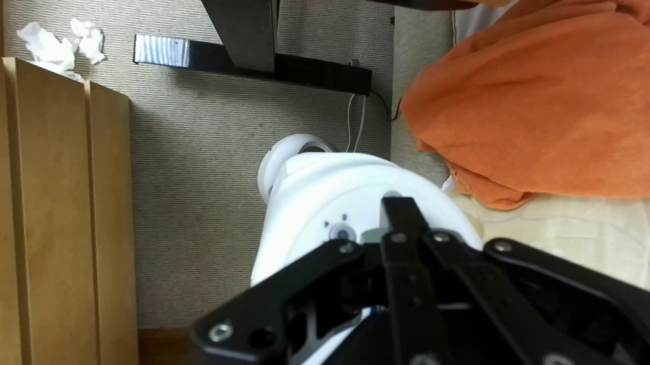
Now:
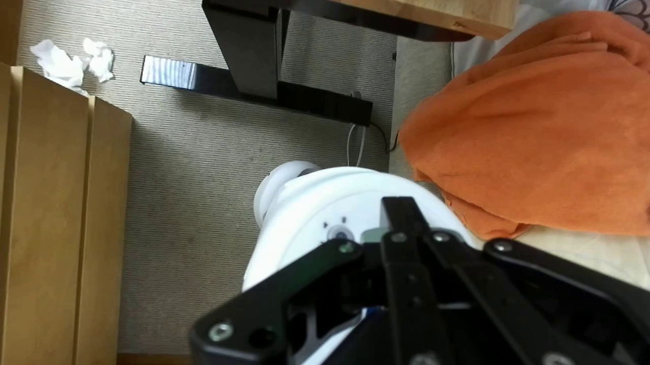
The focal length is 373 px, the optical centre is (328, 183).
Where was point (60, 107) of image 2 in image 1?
[56, 96]
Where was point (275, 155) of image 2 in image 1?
[276, 129]
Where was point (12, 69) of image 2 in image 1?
[4, 60]
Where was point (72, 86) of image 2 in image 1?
[64, 70]
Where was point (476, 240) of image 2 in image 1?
[482, 211]
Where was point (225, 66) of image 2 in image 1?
[219, 40]
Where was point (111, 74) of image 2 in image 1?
[103, 55]
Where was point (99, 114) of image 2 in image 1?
[95, 98]
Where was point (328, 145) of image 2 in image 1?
[328, 116]
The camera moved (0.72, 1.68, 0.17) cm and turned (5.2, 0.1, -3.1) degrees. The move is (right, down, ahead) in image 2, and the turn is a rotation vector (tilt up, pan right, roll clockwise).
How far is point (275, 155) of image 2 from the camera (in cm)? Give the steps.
In image 1: (276, 129)
Lens distortion: small
Corrected for the turn = (276, 129) rotated by (-5.2, -0.1, 3.1) degrees = (278, 160)
Disparity in y = 160 - 155 = 5 px, too small to triangulate
Estimated depth ~ 113.2 cm
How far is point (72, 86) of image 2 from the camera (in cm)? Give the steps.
In image 1: (64, 70)
Lens distortion: small
Corrected for the turn = (64, 70) rotated by (-5.2, -0.1, 3.1) degrees = (75, 92)
Disparity in y = 92 - 86 = 6 px, too small to triangulate
Estimated depth ~ 103.6 cm
